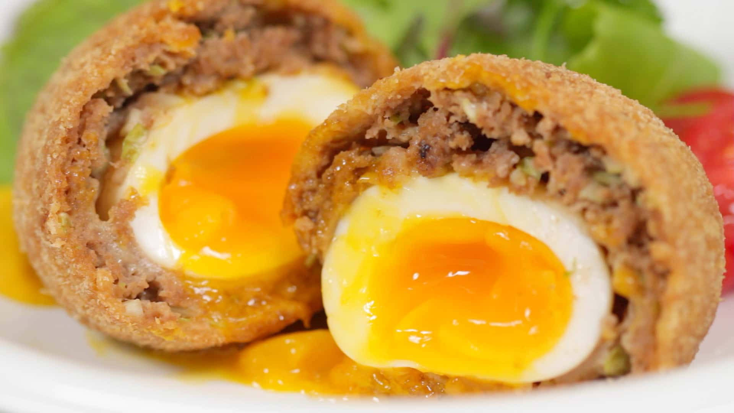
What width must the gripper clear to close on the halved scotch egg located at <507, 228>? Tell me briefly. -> The halved scotch egg located at <507, 228> measures 2.8 inches across.
